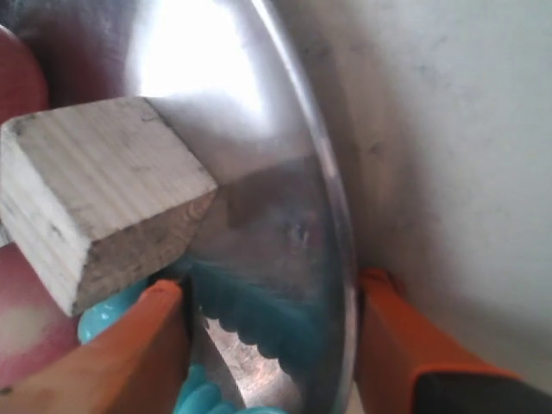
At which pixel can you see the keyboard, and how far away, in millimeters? Not in view.
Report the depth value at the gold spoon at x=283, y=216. Not in this picture.
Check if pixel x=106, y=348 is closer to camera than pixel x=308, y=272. Yes.
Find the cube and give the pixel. x=96, y=197
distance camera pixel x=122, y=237 About 131 mm.
